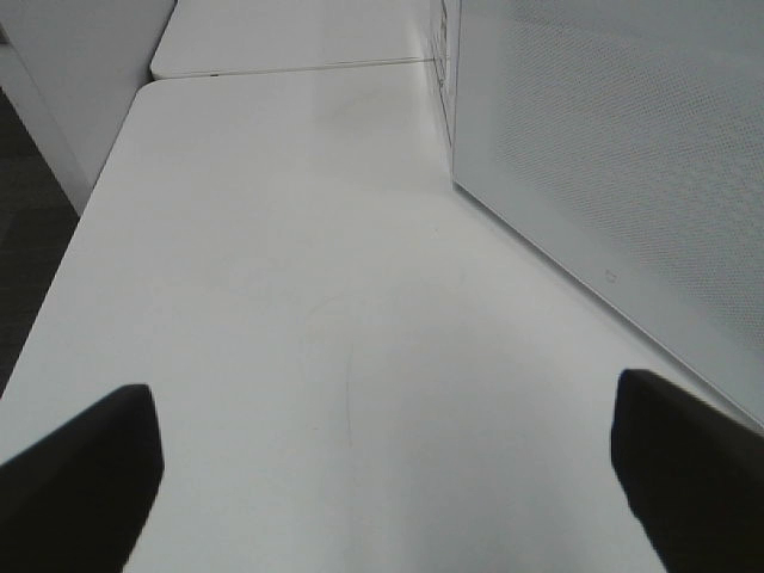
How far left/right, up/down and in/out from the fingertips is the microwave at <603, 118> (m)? Right 0.135 m; up 0.027 m; forward 0.252 m.
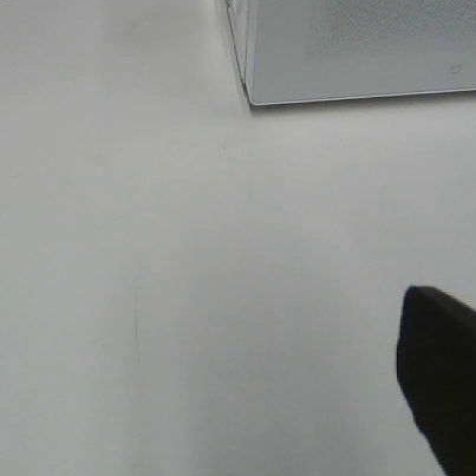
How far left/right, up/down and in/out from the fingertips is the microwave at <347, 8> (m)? Right 0.141 m; up 0.035 m; forward 0.357 m.
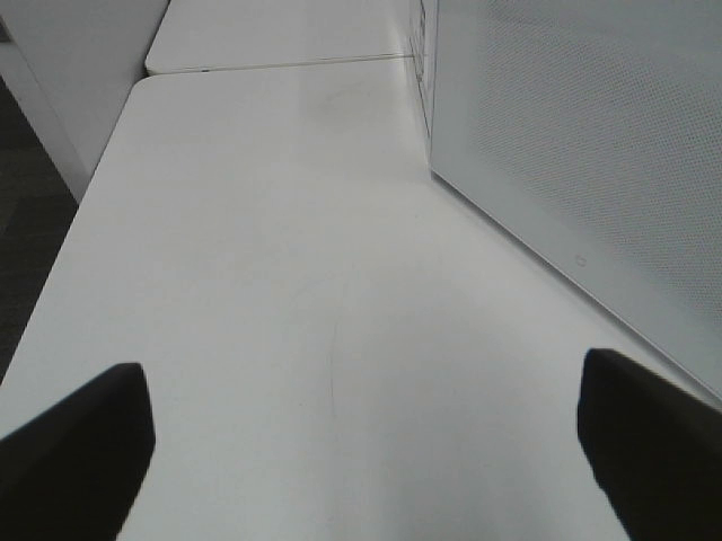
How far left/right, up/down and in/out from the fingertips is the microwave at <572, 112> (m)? Right 0.136 m; up 0.027 m; forward 0.252 m.
